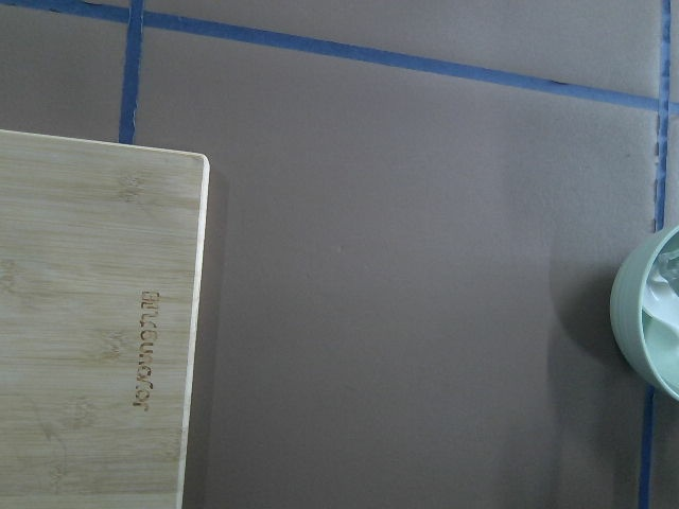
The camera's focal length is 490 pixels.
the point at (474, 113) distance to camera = 361 mm
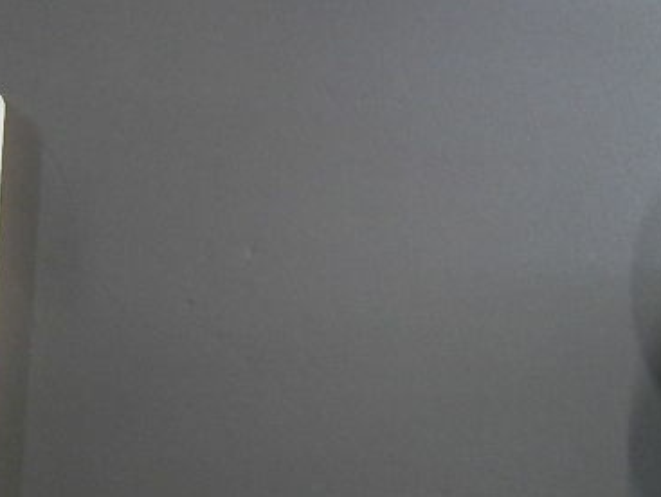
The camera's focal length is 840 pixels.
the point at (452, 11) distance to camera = 339 mm
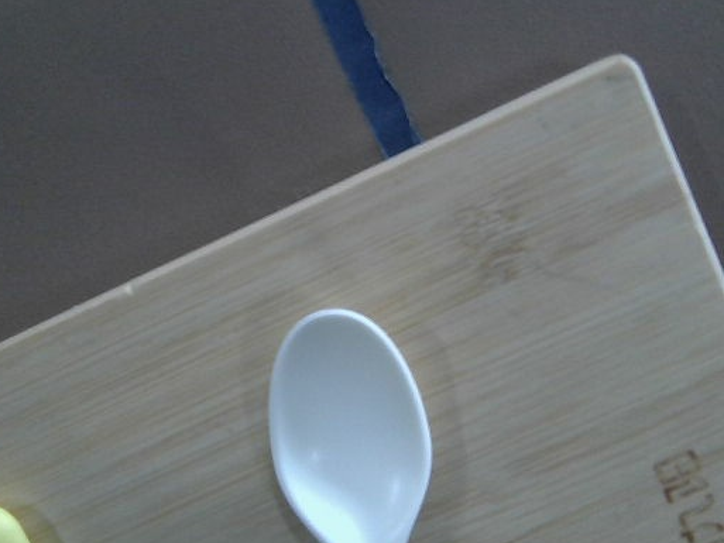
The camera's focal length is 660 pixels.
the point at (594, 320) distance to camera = 144 mm
